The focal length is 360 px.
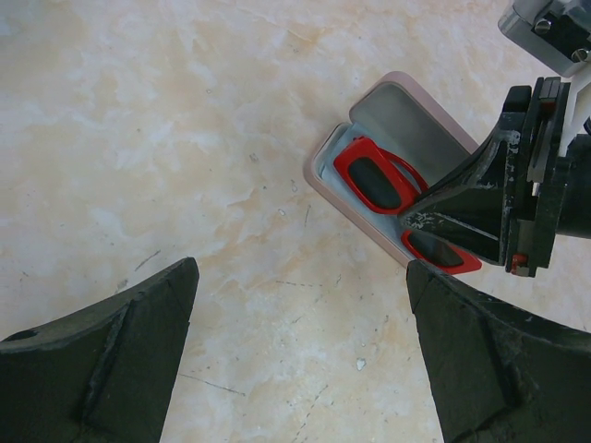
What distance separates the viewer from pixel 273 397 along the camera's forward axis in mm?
237

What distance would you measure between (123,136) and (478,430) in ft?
0.811

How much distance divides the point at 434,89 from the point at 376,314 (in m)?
0.269

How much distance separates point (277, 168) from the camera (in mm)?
286

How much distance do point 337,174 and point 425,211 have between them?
7.9 cm

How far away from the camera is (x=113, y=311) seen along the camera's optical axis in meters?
0.091

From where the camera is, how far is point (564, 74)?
15.4cm

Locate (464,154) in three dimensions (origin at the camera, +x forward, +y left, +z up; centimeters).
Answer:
(27.1, -12.4, 5.1)

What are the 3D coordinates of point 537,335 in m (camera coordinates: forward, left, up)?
(0.072, -0.048, -0.023)

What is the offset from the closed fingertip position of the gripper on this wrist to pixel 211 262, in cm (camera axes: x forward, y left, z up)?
(9.4, 6.1, -0.8)

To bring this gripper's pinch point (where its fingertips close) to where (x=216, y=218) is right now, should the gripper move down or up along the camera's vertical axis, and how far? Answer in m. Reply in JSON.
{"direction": "up", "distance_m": 0.022}

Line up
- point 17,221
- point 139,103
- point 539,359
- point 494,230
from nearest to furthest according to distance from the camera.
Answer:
point 539,359, point 17,221, point 494,230, point 139,103

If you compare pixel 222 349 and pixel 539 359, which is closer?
pixel 539 359

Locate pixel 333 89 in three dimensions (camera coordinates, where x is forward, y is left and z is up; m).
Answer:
(0.337, -0.031, 0.125)

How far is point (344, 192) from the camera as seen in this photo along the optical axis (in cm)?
30.1

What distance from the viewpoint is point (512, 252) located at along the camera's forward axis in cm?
21.4

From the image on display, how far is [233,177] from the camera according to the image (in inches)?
10.50

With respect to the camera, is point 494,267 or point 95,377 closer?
point 95,377

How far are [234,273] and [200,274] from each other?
0.89 inches

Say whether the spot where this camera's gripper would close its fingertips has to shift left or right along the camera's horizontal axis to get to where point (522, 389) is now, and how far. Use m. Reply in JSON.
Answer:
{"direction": "right", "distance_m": 0.044}

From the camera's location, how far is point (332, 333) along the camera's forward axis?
0.882 feet

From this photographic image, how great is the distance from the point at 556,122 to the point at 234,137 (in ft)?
0.668

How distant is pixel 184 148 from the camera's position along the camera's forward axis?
0.256 meters

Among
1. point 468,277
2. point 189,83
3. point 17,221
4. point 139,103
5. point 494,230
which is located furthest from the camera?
point 468,277

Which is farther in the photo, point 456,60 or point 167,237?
point 456,60

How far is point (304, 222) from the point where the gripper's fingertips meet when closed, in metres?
0.135

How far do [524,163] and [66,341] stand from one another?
199 millimetres
